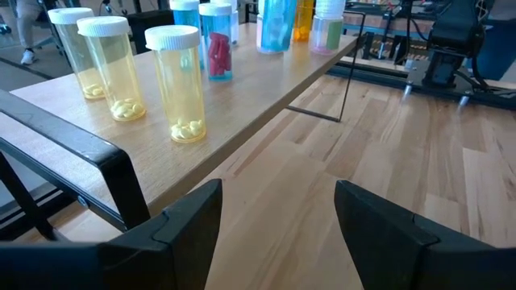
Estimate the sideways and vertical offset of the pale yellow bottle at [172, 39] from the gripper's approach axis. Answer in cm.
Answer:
The gripper should go 5.1 cm left and 6.1 cm up.
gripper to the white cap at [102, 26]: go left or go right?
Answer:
The answer is left.
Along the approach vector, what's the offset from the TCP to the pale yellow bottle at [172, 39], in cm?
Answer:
Around 3.5 cm to go.
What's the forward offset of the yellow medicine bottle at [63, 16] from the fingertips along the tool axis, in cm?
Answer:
About 9.2 cm, forward only.
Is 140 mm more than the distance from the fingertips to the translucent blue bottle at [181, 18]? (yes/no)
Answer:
no
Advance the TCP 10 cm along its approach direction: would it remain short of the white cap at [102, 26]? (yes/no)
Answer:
no
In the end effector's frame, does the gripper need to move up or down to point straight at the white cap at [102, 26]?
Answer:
To aim directly at the white cap at [102, 26], the end effector must shift, in its own frame, up.
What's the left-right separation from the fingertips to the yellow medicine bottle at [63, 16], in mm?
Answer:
It's 140 mm left.
